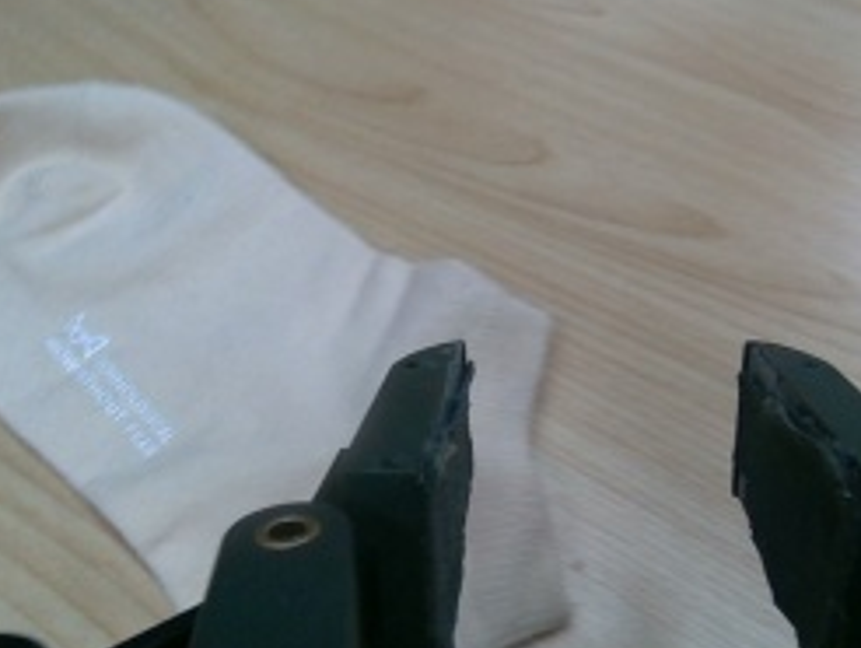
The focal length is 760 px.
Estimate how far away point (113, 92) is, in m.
0.200
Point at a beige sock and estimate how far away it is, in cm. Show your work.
Pixel: (173, 320)
Edges: (141, 552), (328, 219)
Size in pixels = √((328 − 141)² + (552 − 219)²) = 382 px
Real size ≈ 8.7 cm
Depth = focal length × real size / size in pixels = 760 × 8.7 / 382 = 17.3 cm
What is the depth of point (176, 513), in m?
0.150
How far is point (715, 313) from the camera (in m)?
0.178
